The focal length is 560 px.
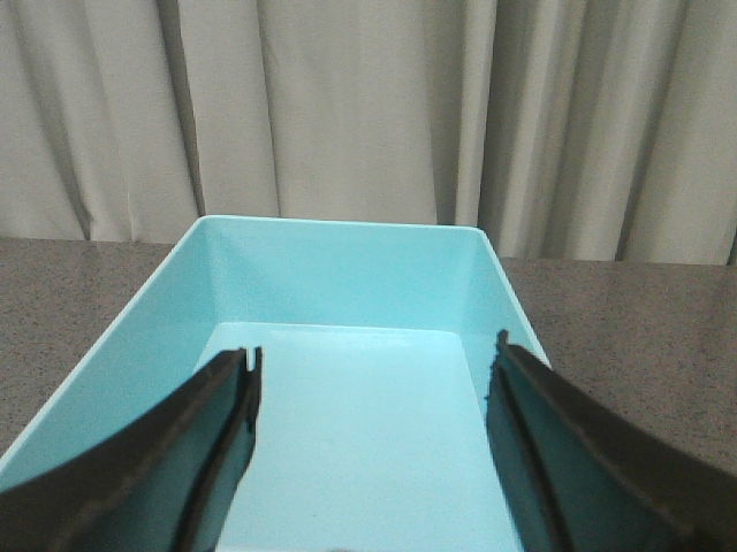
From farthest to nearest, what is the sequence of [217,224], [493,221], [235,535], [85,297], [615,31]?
[493,221]
[615,31]
[85,297]
[217,224]
[235,535]

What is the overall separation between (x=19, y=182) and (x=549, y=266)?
2.021ft

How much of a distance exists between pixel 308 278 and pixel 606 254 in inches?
15.90

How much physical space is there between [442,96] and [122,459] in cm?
60.3

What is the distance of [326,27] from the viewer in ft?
1.942

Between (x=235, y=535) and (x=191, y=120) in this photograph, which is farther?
(x=191, y=120)

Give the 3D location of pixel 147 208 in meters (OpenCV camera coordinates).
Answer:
(-0.254, -0.048, 0.651)

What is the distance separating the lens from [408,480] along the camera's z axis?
0.349m

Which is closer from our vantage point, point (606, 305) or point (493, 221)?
point (606, 305)

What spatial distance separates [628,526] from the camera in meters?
0.068

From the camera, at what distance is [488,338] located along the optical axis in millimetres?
401

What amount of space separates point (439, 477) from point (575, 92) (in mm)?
480

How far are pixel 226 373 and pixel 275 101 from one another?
22.28 inches

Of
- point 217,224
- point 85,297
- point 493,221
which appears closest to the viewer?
point 217,224

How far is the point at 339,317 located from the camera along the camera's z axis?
0.505 metres

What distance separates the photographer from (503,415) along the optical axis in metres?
0.111

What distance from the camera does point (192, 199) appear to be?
648 mm

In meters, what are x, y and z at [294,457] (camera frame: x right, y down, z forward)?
(-0.048, 0.133, 0.365)

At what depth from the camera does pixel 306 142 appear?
0.645 m

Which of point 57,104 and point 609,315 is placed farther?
point 57,104

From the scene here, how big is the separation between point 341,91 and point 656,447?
581mm

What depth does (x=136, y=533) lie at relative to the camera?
0.226ft

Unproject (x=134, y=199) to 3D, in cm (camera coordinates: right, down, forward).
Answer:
(-26.8, -5.8, 64.5)
